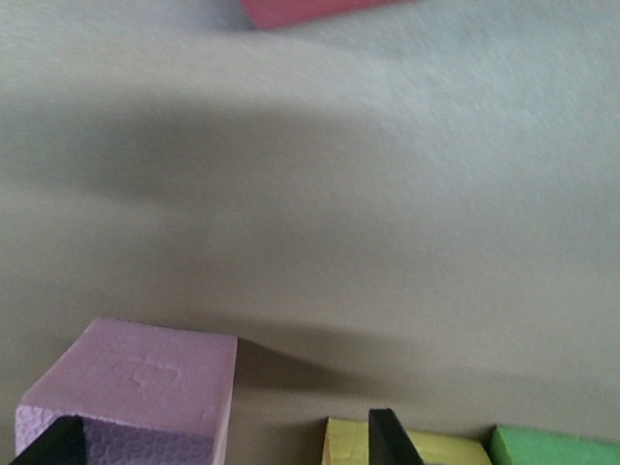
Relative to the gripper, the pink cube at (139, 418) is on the left.
